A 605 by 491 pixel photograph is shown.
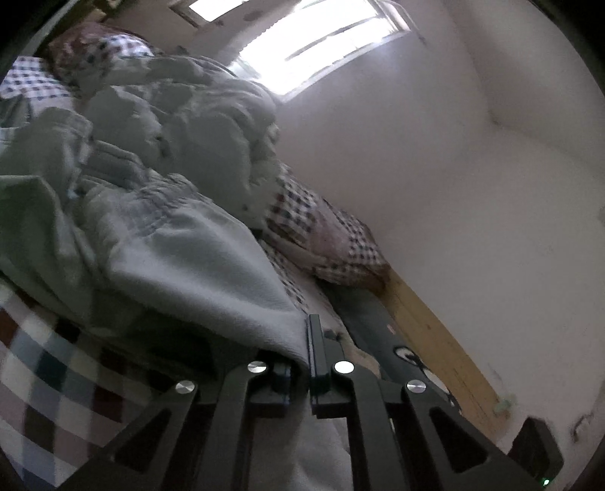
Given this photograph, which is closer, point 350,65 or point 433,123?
point 350,65

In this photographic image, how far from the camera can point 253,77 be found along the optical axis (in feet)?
3.093

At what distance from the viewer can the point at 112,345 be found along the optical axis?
0.145 meters

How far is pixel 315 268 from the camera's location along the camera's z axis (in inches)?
39.96

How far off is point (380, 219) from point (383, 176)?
332 mm

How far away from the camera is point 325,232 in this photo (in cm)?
95.9

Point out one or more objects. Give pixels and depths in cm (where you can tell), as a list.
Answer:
- pale green cloth (181, 257)
- lumpy blanket (188, 121): 34.9 cm
- window (302, 45)

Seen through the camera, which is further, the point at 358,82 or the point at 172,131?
the point at 358,82

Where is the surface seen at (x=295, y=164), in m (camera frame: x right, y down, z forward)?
(-0.013, -0.549, 1.224)

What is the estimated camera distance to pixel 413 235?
147.8 cm

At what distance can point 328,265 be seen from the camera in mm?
1029

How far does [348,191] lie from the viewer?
1.422 m

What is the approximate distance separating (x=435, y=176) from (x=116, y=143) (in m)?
1.988

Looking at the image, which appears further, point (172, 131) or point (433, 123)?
point (433, 123)

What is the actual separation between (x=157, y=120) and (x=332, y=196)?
3.886ft

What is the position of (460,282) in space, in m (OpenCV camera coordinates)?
(0.925, 0.115, 1.090)

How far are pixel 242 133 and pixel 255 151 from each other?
3.91 inches

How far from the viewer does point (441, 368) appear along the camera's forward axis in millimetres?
887
